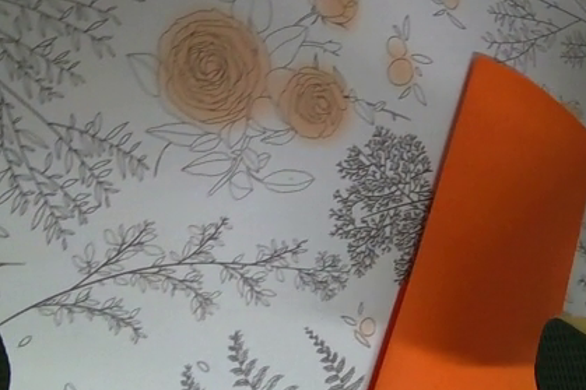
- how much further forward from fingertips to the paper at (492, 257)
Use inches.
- 5 in.
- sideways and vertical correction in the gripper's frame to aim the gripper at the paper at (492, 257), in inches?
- 4 in right, 3 in down.
